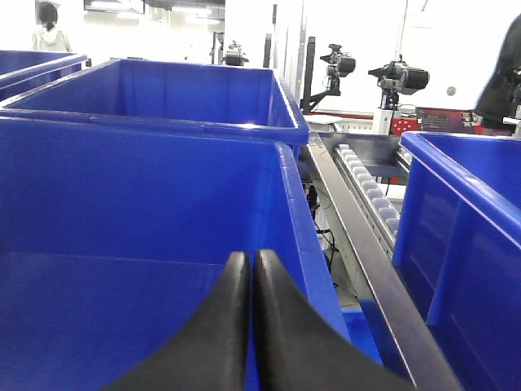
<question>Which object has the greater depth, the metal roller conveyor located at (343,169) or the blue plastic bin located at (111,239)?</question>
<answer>the metal roller conveyor</answer>
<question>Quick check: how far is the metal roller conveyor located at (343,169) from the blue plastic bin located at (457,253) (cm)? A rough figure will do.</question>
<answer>52 centimeters</answer>
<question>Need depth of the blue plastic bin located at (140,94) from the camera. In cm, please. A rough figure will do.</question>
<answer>88 centimeters</answer>
